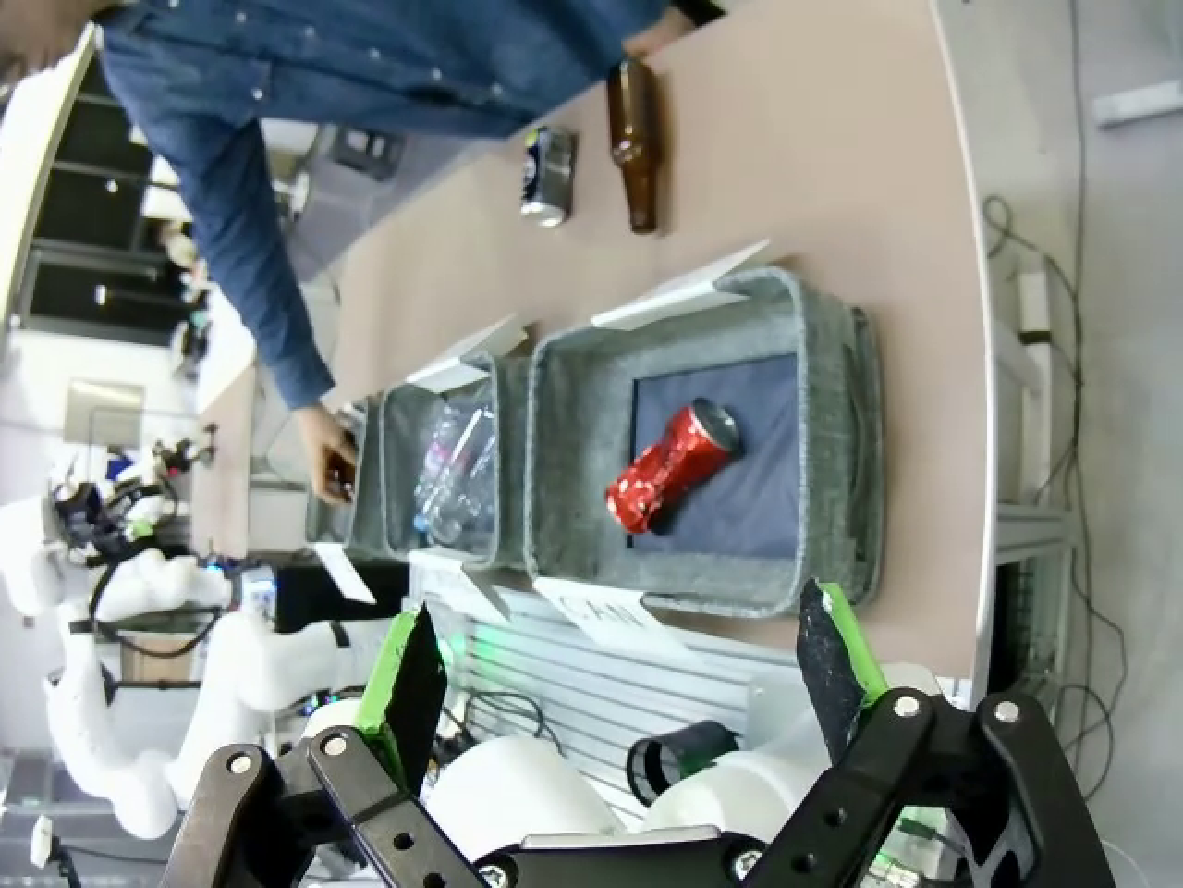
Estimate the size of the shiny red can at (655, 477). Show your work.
Physical size ≈ 13.2 cm
Edges: (613, 514), (731, 413)
Size in the image = sqrt((731 - 613)^2 + (514 - 413)^2) = 155 px
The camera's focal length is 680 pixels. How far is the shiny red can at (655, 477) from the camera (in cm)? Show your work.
Depth = focal length * physical size / size in the image = 680 * 13.2 / 155 = 57.9 cm
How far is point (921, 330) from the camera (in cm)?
43.2
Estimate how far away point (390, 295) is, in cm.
111.5
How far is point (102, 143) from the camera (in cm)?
429.3
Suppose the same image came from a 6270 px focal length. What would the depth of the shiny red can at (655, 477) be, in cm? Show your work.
Depth = focal length * physical size / size in the image = 6270 * 13.2 / 155 = 534.0 cm
